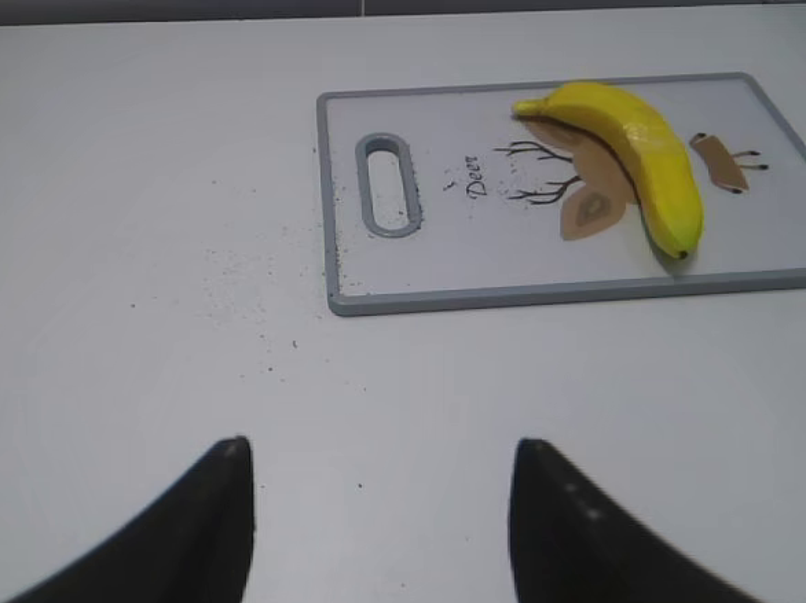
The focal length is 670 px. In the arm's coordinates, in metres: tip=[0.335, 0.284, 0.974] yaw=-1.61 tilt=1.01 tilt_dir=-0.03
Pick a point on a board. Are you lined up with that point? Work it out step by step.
Board: at (520, 212)
Spot straight below the gripper: below the image
Error right in the image ~ 0.097 m
Error up in the image ~ 0.284 m
Image right, in the arm's axes = (cos(yaw), sin(yaw)) = (cos(-1.61), sin(-1.61)) = (-0.039, -0.999)
Image up, in the arm's axes = (-sin(yaw), cos(yaw)) = (0.999, -0.039)
Move = error right * image right + error up * image up = 0.097 * (-0.039, -0.999) + 0.284 * (0.999, -0.039) = (0.280, -0.108) m
Target = tip + move = (0.335, 0.284) + (0.280, -0.108) = (0.615, 0.176) m
Length of the move = sqrt(0.280**2 + (-0.108)**2) = 0.300 m
Lined up (within 0.02 m)? 0.300 >= 0.02, so no
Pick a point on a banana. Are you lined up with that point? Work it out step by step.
Banana: at (605, 110)
Spot straight below the gripper: below the image
Error right in the image ~ 0.160 m
Error up in the image ~ 0.354 m
Image right, in the arm's axes = (cos(yaw), sin(yaw)) = (cos(-1.61), sin(-1.61)) = (-0.039, -0.999)
Image up, in the arm's axes = (-sin(yaw), cos(yaw)) = (0.999, -0.039)
Move = error right * image right + error up * image up = 0.160 * (-0.039, -0.999) + 0.354 * (0.999, -0.039) = (0.347, -0.174) m
Target = tip + move = (0.335, 0.284) + (0.347, -0.174) = (0.682, 0.110) m
Length of the move = sqrt(0.347**2 + (-0.174)**2) = 0.388 m
Lined up (within 0.02 m)? 0.388 >= 0.02, so no
